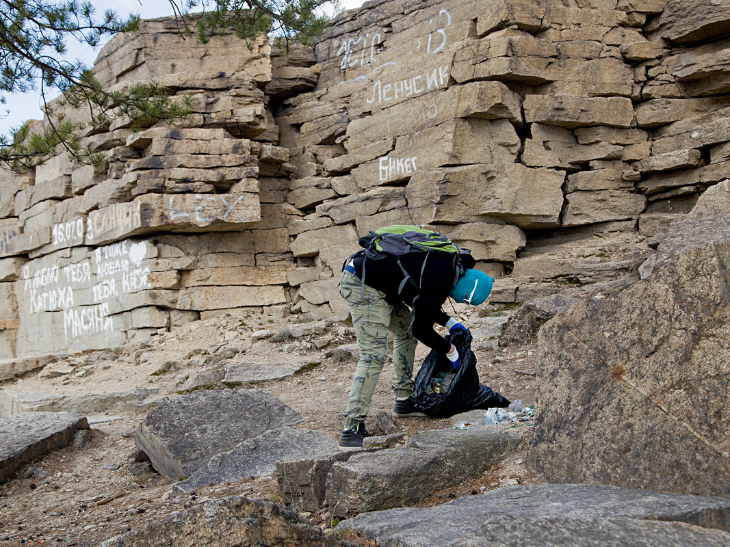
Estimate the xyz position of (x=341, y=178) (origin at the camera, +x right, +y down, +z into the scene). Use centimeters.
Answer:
(-36, -144, 985)

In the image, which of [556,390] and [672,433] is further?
[556,390]

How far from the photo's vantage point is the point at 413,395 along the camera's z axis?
459cm

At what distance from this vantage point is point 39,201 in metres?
11.6

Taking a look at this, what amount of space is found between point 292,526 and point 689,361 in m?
1.58

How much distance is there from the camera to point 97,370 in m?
8.98

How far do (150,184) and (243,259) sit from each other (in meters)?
1.81

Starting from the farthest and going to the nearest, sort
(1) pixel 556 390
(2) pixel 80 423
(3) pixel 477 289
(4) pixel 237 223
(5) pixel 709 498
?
(4) pixel 237 223
(2) pixel 80 423
(3) pixel 477 289
(1) pixel 556 390
(5) pixel 709 498

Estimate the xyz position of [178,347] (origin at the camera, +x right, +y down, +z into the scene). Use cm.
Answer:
(-263, 104, 911)

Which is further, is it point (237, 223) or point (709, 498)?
point (237, 223)

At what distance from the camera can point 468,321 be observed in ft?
24.5

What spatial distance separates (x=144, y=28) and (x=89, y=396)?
612cm

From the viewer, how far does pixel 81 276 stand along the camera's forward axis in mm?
10823

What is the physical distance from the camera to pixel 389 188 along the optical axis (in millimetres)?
8945

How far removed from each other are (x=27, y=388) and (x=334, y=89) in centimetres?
634

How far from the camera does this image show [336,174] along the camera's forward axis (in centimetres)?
1013

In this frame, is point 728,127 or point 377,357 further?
point 728,127

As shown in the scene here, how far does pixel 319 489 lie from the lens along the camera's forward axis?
3.19m

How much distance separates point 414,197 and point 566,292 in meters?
2.32

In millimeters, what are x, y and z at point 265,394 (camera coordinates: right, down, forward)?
(-789, 955, 5114)

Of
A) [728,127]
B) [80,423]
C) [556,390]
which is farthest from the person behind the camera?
[728,127]

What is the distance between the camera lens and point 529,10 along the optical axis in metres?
8.43

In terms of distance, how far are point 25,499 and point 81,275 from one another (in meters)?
7.23
